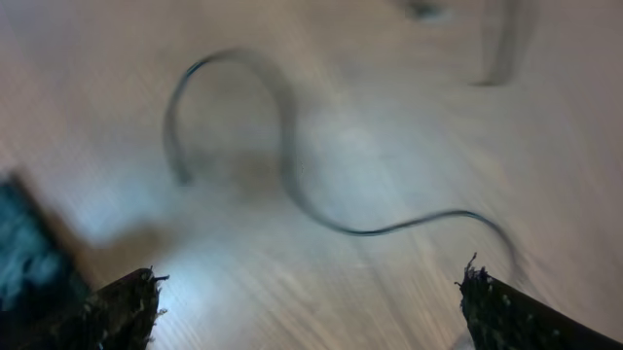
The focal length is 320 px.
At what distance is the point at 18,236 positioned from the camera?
1.078 ft

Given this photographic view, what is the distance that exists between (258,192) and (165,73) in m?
0.169

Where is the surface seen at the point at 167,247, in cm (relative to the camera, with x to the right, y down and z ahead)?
(-17.0, 8.5, 37.1)

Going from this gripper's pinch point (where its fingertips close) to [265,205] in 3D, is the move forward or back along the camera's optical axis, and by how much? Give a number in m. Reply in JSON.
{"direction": "forward", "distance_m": 0.279}

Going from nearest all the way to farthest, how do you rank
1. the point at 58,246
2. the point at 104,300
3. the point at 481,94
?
the point at 104,300 → the point at 58,246 → the point at 481,94

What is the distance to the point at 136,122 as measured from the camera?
35.5 cm

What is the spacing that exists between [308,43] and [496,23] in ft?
0.755

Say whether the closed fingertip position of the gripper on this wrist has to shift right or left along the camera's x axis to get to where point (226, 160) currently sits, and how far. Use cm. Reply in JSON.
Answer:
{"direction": "left", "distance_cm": 9.8}

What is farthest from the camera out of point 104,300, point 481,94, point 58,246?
point 481,94

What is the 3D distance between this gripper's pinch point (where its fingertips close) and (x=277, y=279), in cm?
30.6

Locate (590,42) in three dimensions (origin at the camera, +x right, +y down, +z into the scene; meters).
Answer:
(0.346, -0.166, 0.389)

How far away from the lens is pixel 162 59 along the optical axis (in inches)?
13.84

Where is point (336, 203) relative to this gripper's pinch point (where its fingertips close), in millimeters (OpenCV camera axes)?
(30, 0, 286)

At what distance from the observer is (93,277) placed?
0.367 meters

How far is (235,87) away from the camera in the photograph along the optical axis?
36.0 centimetres

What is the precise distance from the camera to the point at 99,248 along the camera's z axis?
0.365 m

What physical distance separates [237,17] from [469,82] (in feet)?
0.932

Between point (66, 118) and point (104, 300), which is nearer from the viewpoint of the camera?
point (104, 300)

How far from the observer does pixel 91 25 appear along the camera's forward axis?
343 millimetres

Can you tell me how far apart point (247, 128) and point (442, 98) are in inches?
9.26

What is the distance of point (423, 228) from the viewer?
39.3 centimetres

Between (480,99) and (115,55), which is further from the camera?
(480,99)

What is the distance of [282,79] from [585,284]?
0.478 meters

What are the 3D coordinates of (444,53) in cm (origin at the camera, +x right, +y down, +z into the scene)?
(15.8, -14.6, 37.6)

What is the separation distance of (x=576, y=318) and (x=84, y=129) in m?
0.663

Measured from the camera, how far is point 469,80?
381 mm

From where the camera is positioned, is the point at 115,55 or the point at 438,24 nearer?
the point at 115,55
